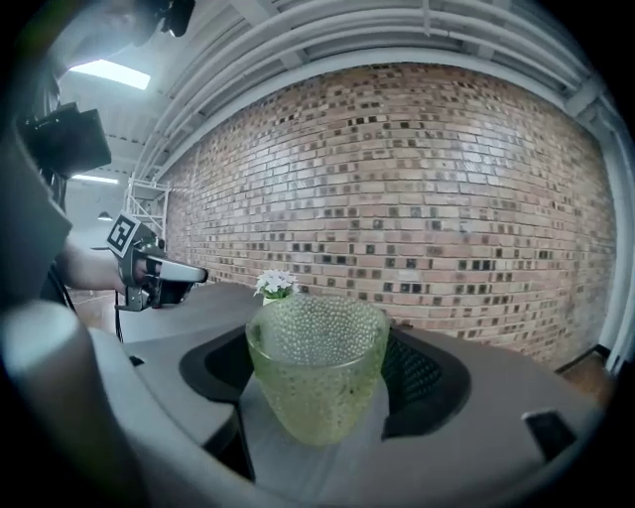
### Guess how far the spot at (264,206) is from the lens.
36.4 in.

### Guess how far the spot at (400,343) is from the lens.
2.4 in.

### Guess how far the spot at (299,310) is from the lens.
3.8 in.

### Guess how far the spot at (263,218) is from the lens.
36.7 in.

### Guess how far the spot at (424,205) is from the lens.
23.6 in.

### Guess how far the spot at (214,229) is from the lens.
45.1 in.

